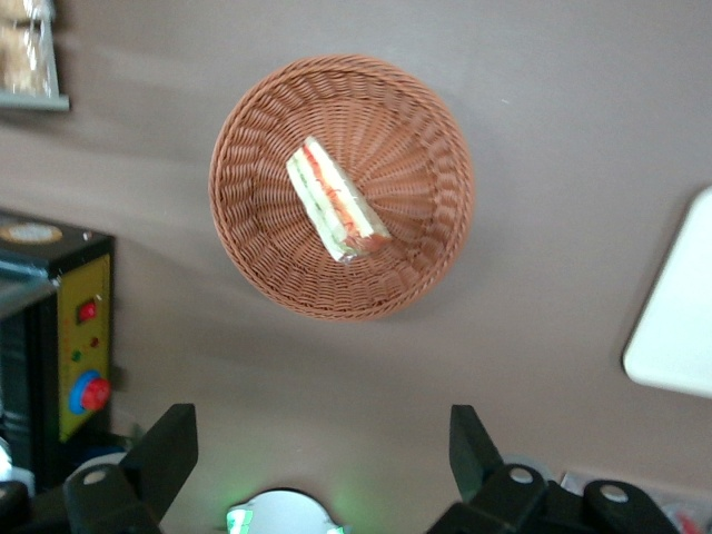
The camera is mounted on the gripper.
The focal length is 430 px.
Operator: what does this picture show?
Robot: A robot gripper's view of a wrapped sandwich in a wicker basket, with a black and yellow control box off to the left.
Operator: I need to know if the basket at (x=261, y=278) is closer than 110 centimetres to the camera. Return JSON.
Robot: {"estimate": true}
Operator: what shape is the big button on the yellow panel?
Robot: round
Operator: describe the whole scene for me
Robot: A round woven basket holding a wrapped sandwich sits on a plain grey-brown surface. To the left is a black box with a yellow panel and a red button, with part of a rack of packaged items above it, and a white object with rounded corners is cut off at the right edge. Black gripper parts and a white rounded device with a green glow show along the bottom.
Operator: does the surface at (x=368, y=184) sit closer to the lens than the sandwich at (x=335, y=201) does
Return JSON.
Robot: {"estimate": false}
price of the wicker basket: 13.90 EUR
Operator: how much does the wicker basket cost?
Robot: The wicker basket costs 13.90 EUR.
